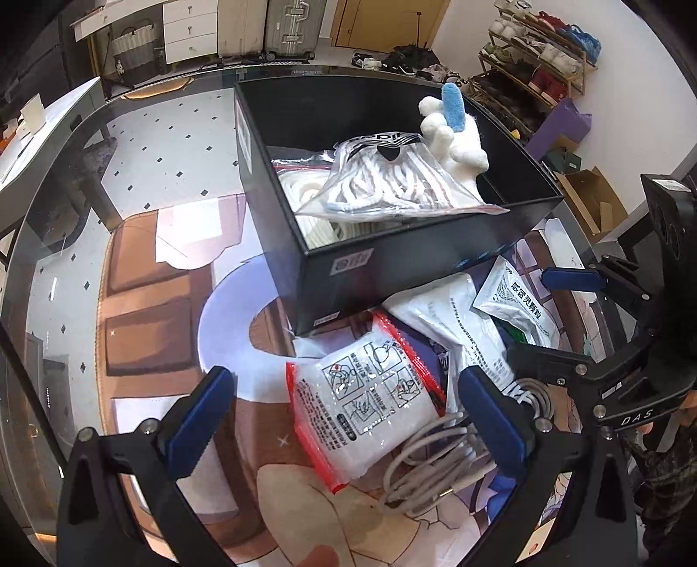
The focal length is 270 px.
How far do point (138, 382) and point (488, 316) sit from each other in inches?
8.09

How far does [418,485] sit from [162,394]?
131 millimetres

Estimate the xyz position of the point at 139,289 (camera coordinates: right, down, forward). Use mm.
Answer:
(-117, 0, 118)

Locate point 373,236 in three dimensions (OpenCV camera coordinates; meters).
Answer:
(0.007, -0.014, 0.072)

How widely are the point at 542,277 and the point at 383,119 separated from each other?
0.18 meters

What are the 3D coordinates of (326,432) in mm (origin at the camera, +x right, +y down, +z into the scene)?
(-8, 55, 94)

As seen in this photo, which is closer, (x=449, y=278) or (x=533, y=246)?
(x=449, y=278)

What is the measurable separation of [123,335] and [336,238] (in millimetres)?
127

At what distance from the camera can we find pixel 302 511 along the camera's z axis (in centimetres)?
9.3

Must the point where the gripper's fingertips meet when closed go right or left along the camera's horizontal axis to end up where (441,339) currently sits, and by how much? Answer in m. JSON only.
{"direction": "right", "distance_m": 0.049}

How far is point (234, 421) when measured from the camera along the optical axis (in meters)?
0.10

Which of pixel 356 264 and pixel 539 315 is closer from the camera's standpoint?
pixel 356 264

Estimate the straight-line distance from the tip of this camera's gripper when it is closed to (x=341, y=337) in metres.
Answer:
0.01

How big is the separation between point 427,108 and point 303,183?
0.09 metres

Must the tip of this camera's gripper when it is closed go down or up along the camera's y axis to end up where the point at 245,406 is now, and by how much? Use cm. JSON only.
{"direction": "down", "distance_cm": 1.9}

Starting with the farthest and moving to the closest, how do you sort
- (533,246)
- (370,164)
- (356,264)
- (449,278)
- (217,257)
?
1. (533,246)
2. (449,278)
3. (217,257)
4. (370,164)
5. (356,264)

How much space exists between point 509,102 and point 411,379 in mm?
1748

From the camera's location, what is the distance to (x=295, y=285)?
84 mm

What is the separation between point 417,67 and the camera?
4.541 ft

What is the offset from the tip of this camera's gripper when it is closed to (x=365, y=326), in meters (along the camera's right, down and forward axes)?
(0.010, -0.016, 0.009)

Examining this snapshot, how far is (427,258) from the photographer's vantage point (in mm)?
109

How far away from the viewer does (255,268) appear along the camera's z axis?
0.14 metres

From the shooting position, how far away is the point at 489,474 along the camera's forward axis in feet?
0.38

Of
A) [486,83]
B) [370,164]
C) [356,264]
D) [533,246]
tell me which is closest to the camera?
[356,264]

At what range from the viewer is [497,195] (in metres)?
0.17

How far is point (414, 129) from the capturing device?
0.18m

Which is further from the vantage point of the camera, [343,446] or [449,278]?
[449,278]
